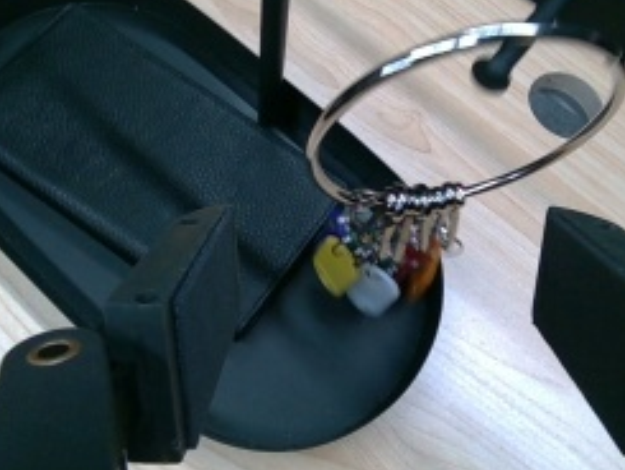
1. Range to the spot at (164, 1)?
311 mm
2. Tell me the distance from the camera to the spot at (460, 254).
298 mm
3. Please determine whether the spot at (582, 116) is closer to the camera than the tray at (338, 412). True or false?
false
